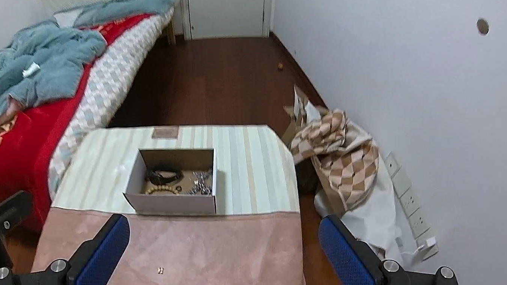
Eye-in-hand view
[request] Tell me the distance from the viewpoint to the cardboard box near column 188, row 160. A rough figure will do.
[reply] It's 52 centimeters away.
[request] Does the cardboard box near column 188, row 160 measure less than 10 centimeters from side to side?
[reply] no
